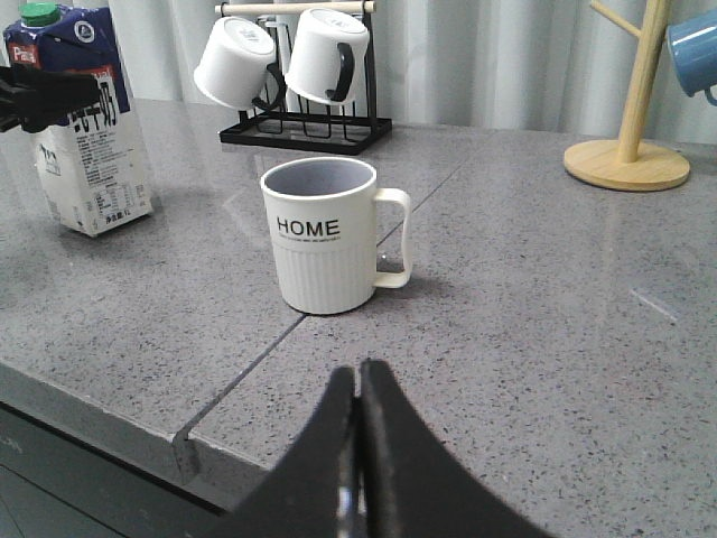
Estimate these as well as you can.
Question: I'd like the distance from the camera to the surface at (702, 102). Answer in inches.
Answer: 26.6 inches.

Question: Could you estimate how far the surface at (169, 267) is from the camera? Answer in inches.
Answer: 19.3 inches.

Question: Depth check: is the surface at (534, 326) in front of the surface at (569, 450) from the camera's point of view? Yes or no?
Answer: No.

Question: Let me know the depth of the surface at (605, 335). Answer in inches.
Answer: 14.5 inches.

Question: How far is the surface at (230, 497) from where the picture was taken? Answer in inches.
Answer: 12.4 inches.

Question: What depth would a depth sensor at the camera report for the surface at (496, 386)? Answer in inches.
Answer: 13.1 inches.

